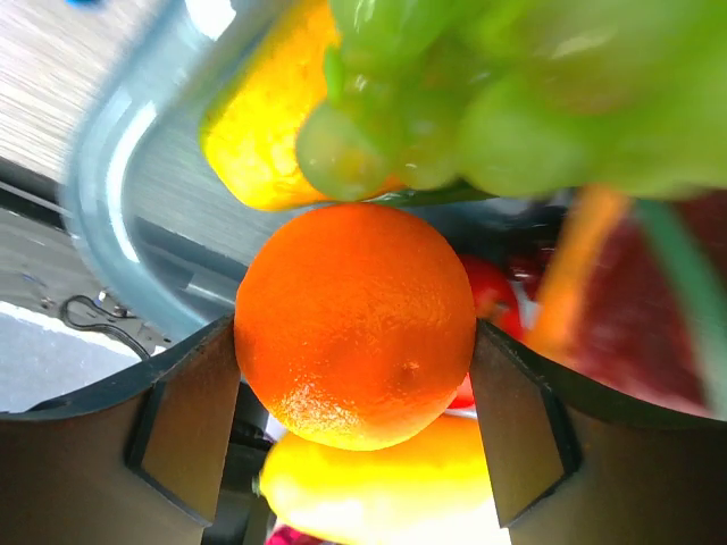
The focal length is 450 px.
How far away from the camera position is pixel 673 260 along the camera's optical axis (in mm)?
102

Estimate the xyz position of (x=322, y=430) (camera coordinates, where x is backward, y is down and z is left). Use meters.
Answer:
(-0.119, 0.043, 0.012)

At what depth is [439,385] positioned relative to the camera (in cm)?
11.9

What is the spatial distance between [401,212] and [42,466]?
0.103 metres

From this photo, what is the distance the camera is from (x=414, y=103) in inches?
2.76

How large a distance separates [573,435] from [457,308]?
5.6cm

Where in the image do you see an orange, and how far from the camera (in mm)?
(354, 324), 114 mm

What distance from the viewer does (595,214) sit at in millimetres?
153

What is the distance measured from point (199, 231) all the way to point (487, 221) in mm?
158

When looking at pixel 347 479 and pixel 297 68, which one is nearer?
pixel 297 68

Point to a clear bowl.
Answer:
[103, 183]

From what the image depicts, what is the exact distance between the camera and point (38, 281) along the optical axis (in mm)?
297

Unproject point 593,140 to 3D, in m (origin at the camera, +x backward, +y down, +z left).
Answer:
(-0.061, -0.018, -0.032)

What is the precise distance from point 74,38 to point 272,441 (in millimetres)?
238

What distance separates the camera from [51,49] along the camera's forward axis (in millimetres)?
176

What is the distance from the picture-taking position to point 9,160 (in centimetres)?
22.3

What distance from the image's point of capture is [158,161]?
0.707 ft

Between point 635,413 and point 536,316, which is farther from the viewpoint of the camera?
point 536,316

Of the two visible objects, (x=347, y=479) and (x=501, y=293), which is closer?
(x=347, y=479)

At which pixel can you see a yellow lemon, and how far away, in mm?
(375, 489), 183 mm
